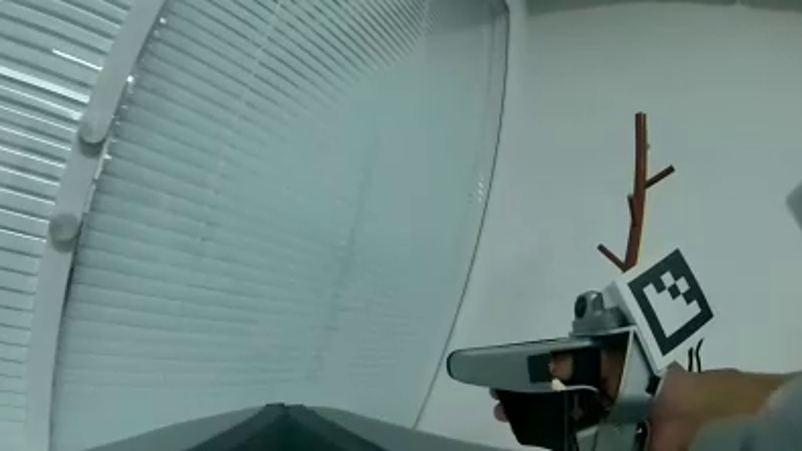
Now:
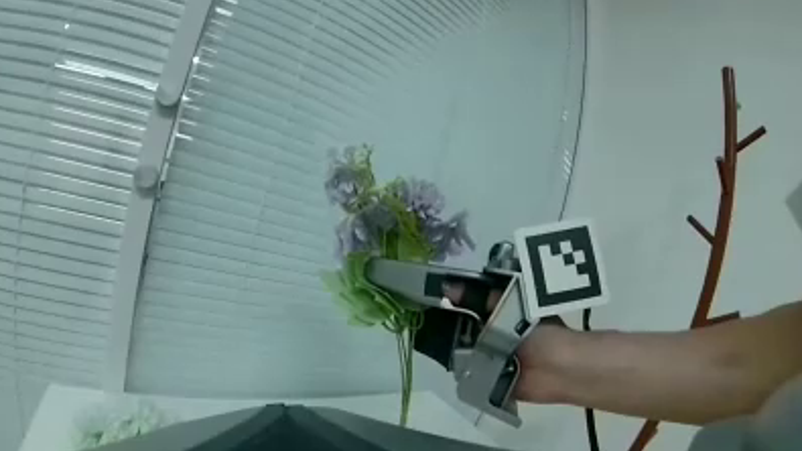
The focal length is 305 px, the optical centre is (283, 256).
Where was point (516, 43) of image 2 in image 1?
[438, 83]
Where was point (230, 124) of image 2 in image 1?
[162, 153]
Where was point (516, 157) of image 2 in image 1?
[433, 188]
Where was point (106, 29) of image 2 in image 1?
[33, 36]
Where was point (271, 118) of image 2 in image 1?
[205, 148]
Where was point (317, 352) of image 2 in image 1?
[251, 386]
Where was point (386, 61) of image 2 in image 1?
[321, 96]
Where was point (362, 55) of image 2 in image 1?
[298, 89]
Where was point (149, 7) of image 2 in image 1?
[83, 16]
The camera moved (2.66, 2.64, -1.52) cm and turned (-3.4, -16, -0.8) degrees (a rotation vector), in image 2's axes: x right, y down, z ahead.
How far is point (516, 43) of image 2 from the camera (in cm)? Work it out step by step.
In image 1: (438, 83)
Lens distortion: too large to triangulate
Depth by eye ≈ 56.6 cm
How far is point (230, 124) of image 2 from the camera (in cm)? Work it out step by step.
In image 1: (162, 153)
Lens distortion: too large to triangulate
Depth by eye ≈ 41.1 cm
